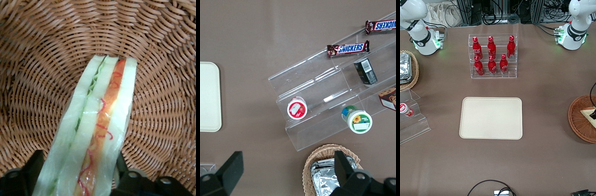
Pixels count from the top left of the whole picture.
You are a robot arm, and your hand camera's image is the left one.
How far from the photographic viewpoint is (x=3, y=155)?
0.669ft

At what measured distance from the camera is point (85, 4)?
17.4 centimetres

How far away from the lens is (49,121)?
21.0 cm

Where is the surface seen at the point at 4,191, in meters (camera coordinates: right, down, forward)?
(-0.049, 0.050, 0.089)

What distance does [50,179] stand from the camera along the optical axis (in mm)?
126

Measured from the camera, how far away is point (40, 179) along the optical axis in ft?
0.415

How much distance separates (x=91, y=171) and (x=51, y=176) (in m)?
0.030

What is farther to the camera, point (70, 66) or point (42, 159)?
point (70, 66)

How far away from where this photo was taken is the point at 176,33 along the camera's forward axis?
0.177 metres

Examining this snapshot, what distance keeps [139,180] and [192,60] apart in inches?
5.54

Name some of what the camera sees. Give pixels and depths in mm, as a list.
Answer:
- sandwich (95, 139): 135 mm
- basket (1, 80): 193 mm

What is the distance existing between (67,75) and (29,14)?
72 millimetres

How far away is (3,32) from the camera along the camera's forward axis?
0.164m

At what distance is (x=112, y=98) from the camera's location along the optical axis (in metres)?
0.151

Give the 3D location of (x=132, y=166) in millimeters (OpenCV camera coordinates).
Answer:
(44, 89, 225)

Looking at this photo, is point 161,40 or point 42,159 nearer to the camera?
point 42,159

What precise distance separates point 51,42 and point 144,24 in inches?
4.09

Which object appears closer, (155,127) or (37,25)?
(37,25)
